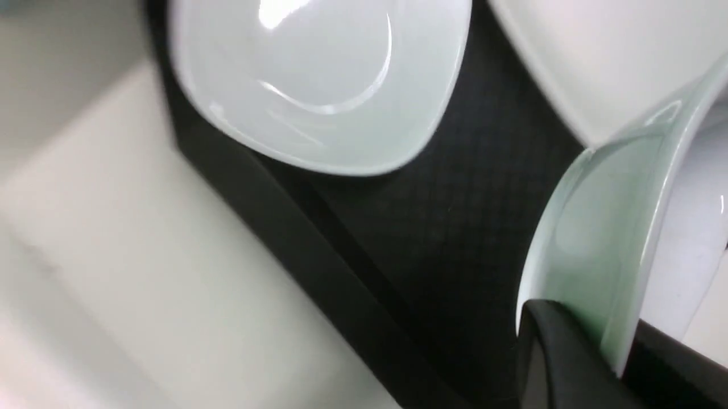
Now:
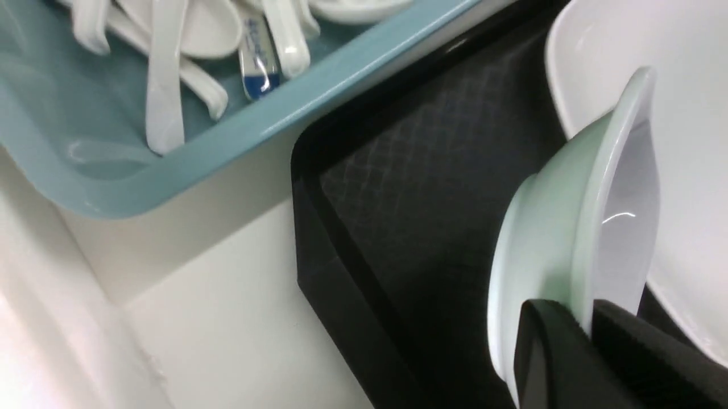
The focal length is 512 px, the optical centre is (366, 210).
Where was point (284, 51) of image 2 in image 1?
out of view
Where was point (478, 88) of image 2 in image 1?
out of view
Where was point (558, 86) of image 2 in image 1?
out of view
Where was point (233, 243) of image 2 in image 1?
[115, 118]
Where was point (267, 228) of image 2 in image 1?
[151, 97]
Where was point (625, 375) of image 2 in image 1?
on the gripper
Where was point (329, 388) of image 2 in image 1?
[247, 262]
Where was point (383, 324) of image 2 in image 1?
[289, 185]
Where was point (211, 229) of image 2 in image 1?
[87, 104]
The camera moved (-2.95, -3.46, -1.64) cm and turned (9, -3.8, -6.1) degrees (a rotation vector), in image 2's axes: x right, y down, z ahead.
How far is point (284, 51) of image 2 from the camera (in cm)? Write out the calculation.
Same point in image 1: out of view, so can't triangulate
Depth by eye ~ 25.0 cm
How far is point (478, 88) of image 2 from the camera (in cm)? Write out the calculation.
Same point in image 1: out of view, so can't triangulate
Depth by eye ~ 29.6 cm
